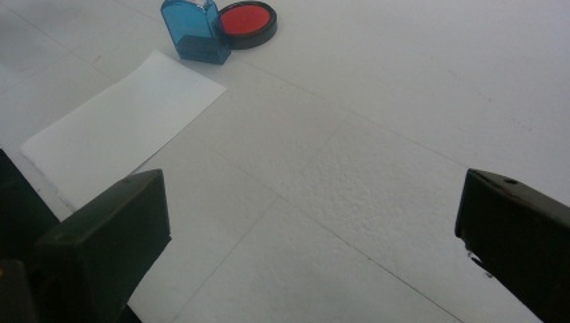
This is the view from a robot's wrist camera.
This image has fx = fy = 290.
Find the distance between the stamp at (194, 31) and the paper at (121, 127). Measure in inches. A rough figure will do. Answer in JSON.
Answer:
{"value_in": 4}
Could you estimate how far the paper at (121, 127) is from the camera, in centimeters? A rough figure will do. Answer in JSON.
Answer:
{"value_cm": 25}
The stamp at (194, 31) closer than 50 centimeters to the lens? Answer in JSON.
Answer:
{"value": true}
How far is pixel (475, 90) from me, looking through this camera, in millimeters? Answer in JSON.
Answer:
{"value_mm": 233}
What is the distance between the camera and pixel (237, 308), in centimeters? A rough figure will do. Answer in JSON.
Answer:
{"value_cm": 16}
